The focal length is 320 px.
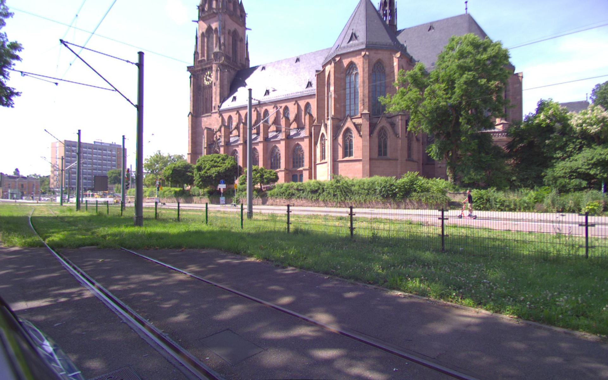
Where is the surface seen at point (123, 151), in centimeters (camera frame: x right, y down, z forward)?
(-1739, -362, 3122)

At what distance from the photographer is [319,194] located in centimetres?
3749

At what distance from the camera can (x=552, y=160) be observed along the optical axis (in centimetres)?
3115

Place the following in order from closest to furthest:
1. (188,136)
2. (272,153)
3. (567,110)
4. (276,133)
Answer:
1. (567,110)
2. (272,153)
3. (276,133)
4. (188,136)

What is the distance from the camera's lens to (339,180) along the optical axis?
36216 millimetres

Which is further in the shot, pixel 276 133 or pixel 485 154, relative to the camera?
pixel 276 133

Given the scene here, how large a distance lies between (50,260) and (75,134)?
26540mm

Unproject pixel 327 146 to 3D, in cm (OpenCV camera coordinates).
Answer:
(382, -561, 4323)

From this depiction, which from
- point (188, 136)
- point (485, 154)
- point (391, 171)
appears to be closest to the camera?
point (485, 154)

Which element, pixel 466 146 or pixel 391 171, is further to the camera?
pixel 391 171

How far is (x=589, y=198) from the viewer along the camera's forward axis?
21985 millimetres

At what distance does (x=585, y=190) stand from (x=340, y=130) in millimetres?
25545

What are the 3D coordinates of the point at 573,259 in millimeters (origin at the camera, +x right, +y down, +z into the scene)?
(5272, 1327, 6084)

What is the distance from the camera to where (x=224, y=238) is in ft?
31.1

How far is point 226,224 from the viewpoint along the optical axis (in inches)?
634

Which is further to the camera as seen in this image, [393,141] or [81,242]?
[393,141]

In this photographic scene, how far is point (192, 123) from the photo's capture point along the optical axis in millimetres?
78196

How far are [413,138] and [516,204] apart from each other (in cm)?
1926

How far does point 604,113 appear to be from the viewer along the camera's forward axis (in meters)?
22.8

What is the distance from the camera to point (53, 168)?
46.9 meters

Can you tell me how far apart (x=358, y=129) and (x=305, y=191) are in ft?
36.2

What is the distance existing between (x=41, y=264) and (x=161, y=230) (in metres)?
5.26

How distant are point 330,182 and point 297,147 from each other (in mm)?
23393
